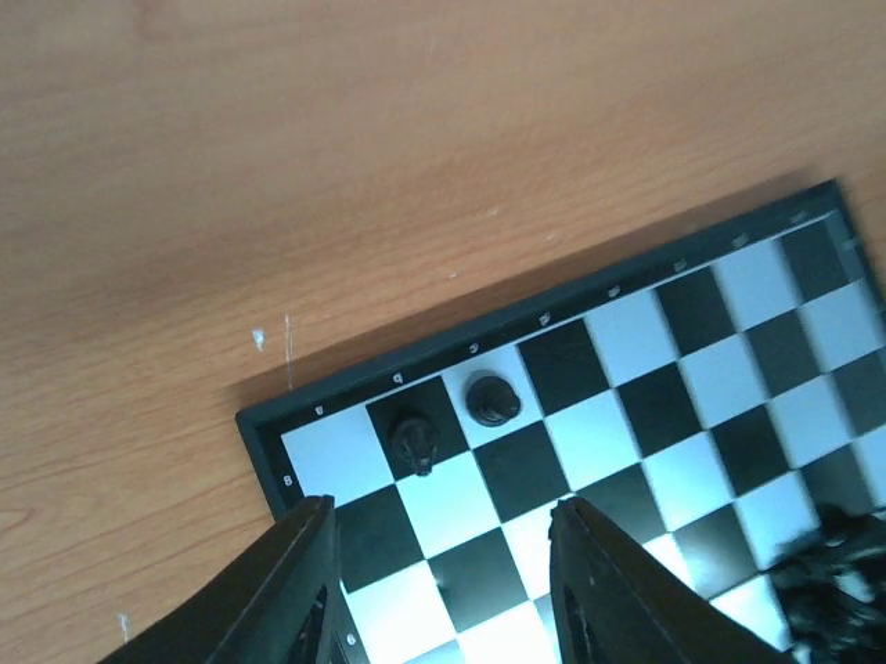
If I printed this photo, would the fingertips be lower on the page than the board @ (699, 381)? Yes.
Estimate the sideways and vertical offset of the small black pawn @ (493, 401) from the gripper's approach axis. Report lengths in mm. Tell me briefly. The gripper should go 18 millimeters right and 37 millimeters down.
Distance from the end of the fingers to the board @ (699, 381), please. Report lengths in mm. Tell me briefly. The board lies roughly 170 millimeters from the fingertips.
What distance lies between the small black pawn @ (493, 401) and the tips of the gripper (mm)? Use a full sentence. The small black pawn @ (493, 401) is located 110 millimeters from the end effector's fingertips.
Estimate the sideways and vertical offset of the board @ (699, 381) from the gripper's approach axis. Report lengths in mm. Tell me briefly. The gripper should go 106 millimeters right and 41 millimeters down.
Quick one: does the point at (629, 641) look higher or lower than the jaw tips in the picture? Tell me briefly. The point at (629, 641) is lower in the picture.
